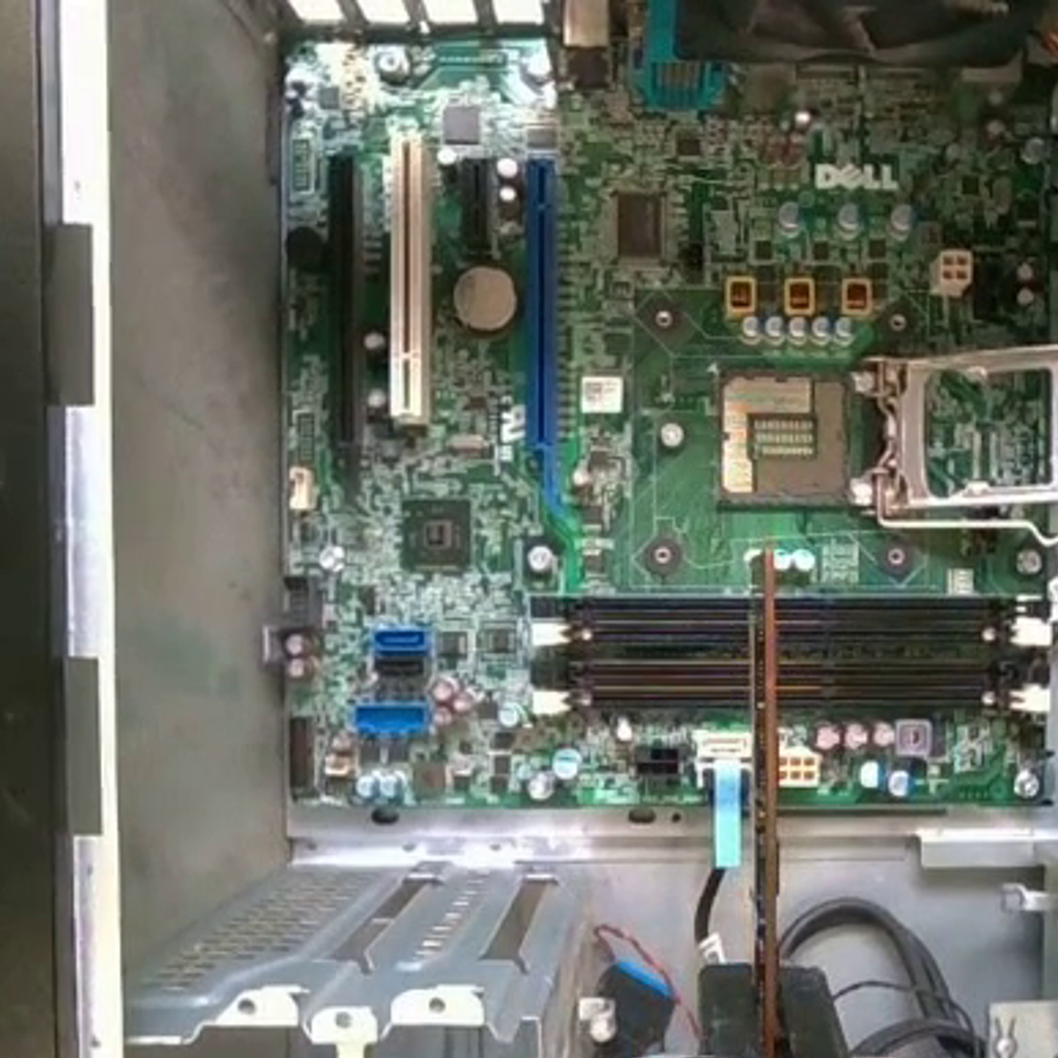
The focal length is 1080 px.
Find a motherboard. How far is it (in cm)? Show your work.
Pixel: (597, 288)
Opposite edges: (659, 803), (667, 62)
Size in the image = √((667 - 659)² + (803 - 62)²) = 741 px
Real size ≈ 22.8 cm
Depth = focal length · real size / size in the image = 1080 · 22.8 / 741 = 33.2 cm
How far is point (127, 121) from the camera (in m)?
0.25
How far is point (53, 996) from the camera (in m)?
0.19
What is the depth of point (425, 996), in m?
0.21
